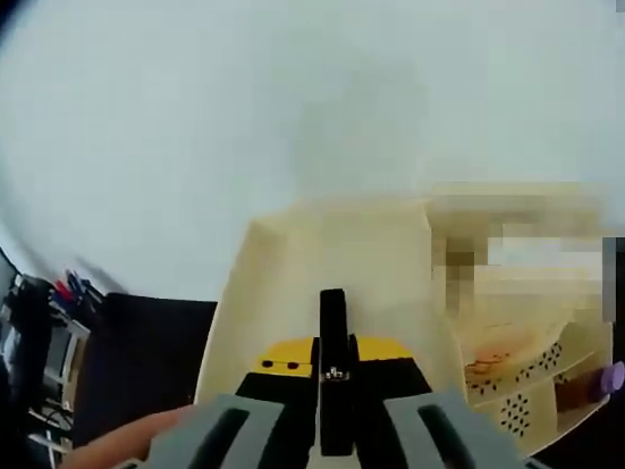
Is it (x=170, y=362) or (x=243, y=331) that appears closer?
(x=243, y=331)

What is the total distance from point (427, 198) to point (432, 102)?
6.9 centimetres

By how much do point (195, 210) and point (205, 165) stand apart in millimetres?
48

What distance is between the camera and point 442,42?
0.080 meters

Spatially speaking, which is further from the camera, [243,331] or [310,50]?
[243,331]

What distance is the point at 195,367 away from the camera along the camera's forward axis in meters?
0.249

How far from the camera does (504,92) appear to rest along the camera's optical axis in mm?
90

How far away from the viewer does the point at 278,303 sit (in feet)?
0.461

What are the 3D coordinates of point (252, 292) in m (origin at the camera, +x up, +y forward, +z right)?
(-0.037, 0.146, -0.038)

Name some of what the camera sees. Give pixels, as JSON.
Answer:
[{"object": "cluttered rack", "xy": [41, 349]}, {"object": "purple cap", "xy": [608, 379]}]

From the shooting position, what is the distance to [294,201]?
0.168 m

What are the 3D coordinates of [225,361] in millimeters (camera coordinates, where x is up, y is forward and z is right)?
(-69, 113, -49)

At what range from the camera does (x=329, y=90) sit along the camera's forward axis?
11.0cm

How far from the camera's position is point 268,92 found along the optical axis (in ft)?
0.373

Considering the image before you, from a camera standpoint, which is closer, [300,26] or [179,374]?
[300,26]

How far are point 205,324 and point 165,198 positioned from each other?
19.4cm

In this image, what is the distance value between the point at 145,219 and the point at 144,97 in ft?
0.406

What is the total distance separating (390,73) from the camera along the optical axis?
0.324ft
